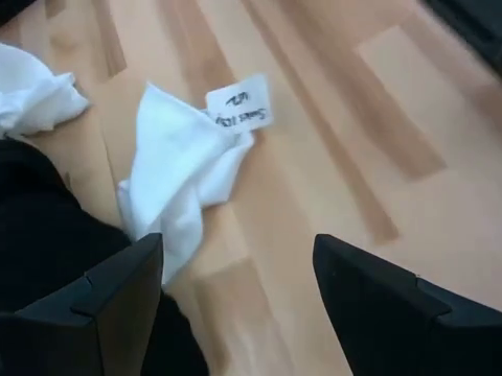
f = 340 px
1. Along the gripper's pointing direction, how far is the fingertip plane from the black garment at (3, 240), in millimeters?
93 millimeters
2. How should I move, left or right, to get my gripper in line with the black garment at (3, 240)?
Left
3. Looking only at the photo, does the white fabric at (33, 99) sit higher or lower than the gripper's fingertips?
Higher
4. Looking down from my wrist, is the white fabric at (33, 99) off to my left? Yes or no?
Yes
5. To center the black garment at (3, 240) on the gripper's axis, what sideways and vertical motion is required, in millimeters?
Left 142 millimeters / down 46 millimeters
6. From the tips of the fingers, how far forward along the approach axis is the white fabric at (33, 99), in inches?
8.9 inches
